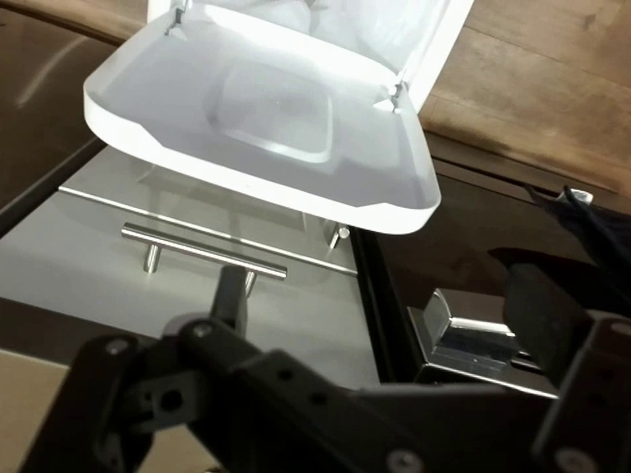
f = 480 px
lid in view:
Yes
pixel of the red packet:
Red packet not found
the bar handle at (204, 249) range from camera (cm):
36
nearer of the spot at pixel (204, 302) and the spot at pixel (562, 363):
spot at pixel (562, 363)
